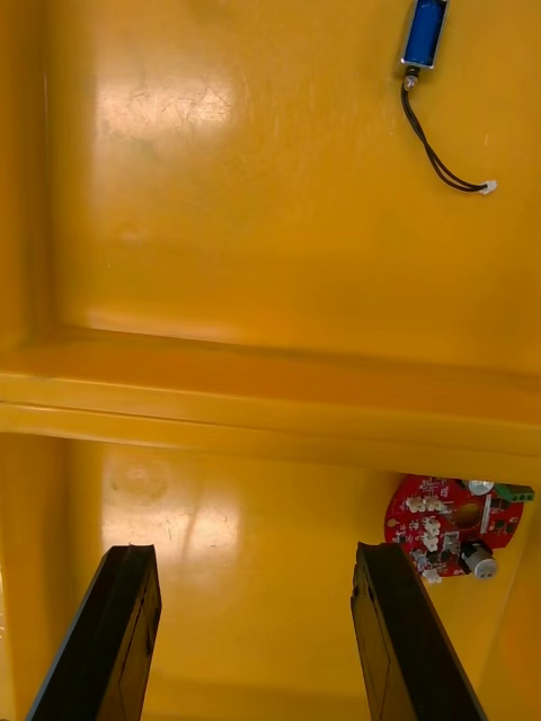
Work out how far pixel (x=242, y=508) is from the camera's viewpoint. In cm, please. Tell me briefly. Roughly 28.6 cm.
distance camera pixel (x=491, y=629)
In cm, please. Tell me briefly. Roughly 30.9 cm from the viewpoint.
Depth reading at pixel (x=467, y=37) (cm)? Tell me briefly. 20.9 cm, roughly.
